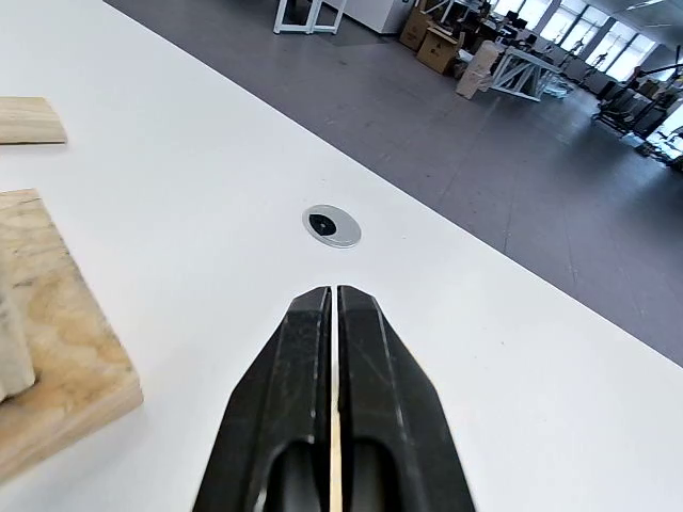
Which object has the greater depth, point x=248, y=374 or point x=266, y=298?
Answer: The more distant is point x=266, y=298.
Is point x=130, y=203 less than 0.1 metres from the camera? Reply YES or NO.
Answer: NO.
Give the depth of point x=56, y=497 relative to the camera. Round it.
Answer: Roughly 0.13 metres from the viewpoint.
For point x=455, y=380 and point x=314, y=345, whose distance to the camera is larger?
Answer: Point x=455, y=380 is farther.
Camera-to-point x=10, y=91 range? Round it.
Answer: The depth is 0.28 metres.
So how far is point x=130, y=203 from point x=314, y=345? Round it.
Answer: It's about 0.24 metres.
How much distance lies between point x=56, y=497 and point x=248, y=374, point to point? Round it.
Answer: About 0.14 metres, straight-line.
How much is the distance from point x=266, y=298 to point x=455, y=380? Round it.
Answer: approx 0.15 metres
